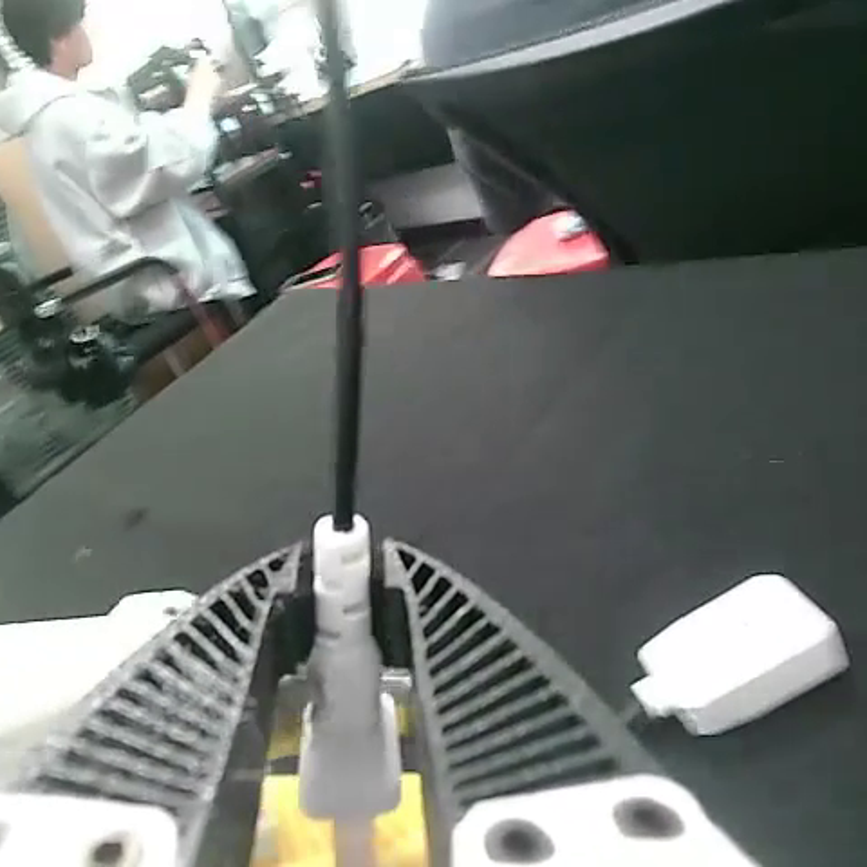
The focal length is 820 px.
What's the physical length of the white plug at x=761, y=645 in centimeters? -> 6
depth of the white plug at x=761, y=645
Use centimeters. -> 25
